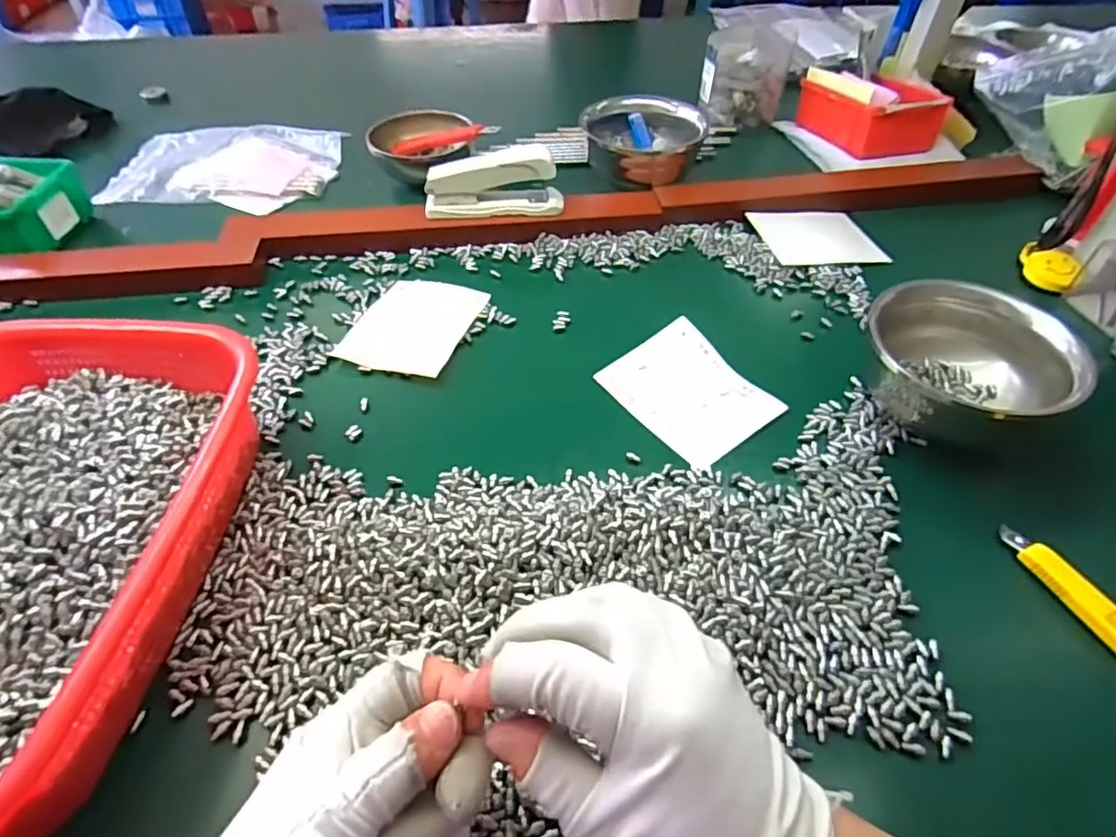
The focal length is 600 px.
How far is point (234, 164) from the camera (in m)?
0.65
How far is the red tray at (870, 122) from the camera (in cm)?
66.0
